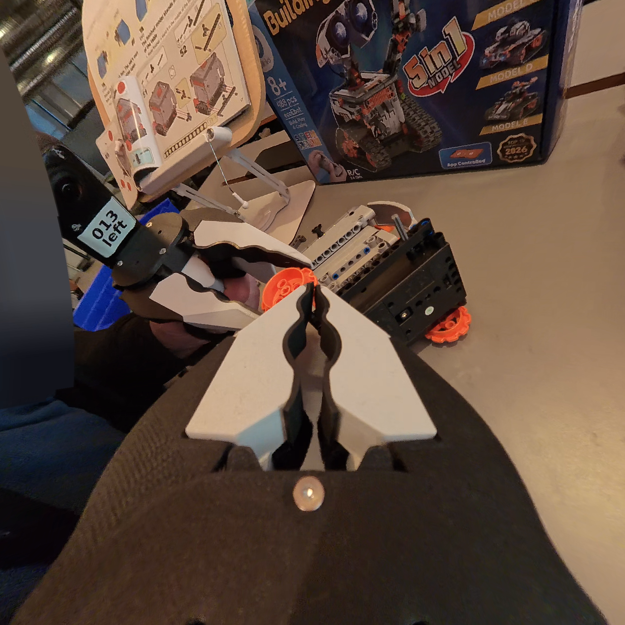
How long would a straight line from the model near [406, 280] to the dark toy box near [423, 84] be? -> A string stretched from the model near [406, 280] to the dark toy box near [423, 84] would measure 8.6 inches.
How long would a straight line from the open instruction booklet near [175, 84] to the surface at [237, 238] be? -> A string stretched from the open instruction booklet near [175, 84] to the surface at [237, 238] would measure 12.6 inches.
How long would a straight line from the surface at [157, 345] to the surface at [350, 145] be? -> A string stretched from the surface at [157, 345] to the surface at [350, 145] would measure 13.8 inches.
